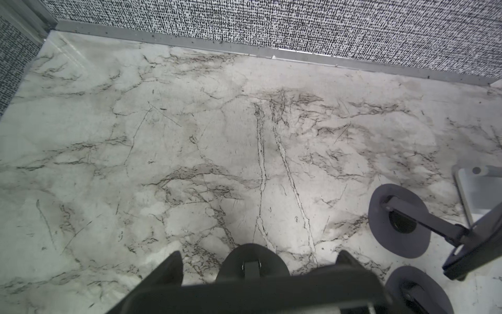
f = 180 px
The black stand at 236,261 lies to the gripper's left.
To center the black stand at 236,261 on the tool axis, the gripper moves 2.3 cm to the left and 9.7 cm down.
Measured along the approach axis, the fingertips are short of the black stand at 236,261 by 7.0 cm.
